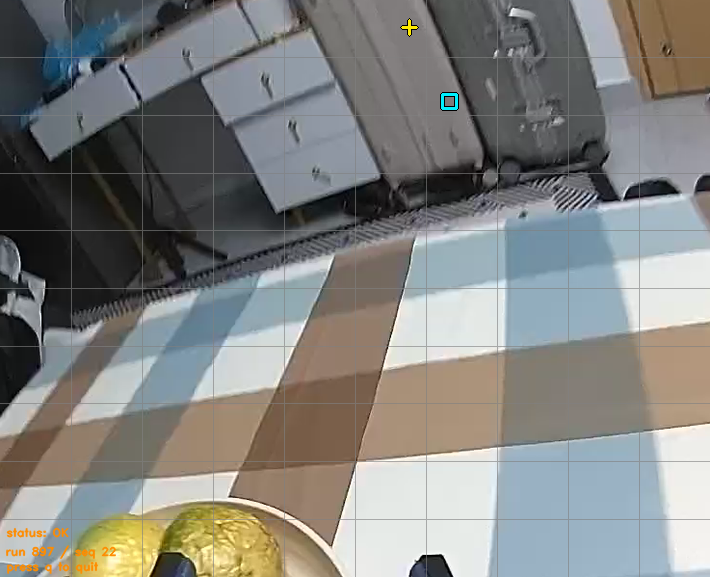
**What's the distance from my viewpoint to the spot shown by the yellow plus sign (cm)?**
Around 166.6 cm

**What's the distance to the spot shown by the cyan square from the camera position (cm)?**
Around 175.8 cm

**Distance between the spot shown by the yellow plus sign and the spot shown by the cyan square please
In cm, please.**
Around 26.0 cm

